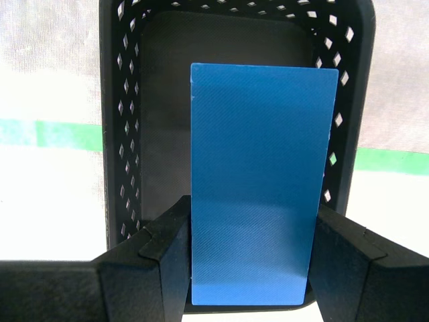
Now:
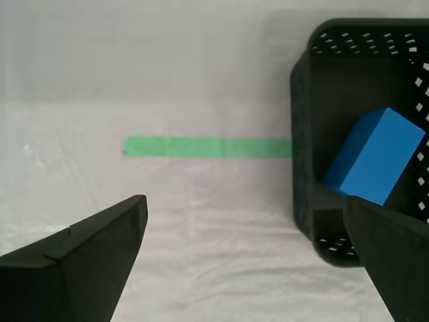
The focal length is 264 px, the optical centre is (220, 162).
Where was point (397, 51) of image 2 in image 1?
[293, 15]
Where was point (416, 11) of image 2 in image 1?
out of view
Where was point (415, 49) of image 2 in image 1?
[315, 14]
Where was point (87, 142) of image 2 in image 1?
out of view
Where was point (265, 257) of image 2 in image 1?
hidden
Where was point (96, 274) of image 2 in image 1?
on the gripper
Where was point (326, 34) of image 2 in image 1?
out of view
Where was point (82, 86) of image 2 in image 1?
out of view
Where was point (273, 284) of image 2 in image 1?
hidden
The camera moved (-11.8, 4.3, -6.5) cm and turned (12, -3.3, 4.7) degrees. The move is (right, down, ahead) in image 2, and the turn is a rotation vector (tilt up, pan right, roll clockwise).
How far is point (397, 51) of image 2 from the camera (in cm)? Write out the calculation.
Match in image 1: (293, 15)
Lens distortion: small
Without the rotation = (293, 15) rotated by (-12, 3.3, -4.7) degrees = (293, 74)
Parallax in x = 293 − 397 = -104 px
Pixels from centre = 293 − 220 = 73 px
Depth = (focal length × move right − pixels from centre × move ahead) / parallax = (264 × (-11.8) − 73 × (-6.5)) / (-104) = (-3115.2 − (-474.5)) / (-104) = -2640.7 / (-104) = 25.4 cm
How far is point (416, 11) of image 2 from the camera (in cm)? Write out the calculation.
Match in image 1: out of view, so can't triangulate
Estimated depth ≈ 26.4 cm
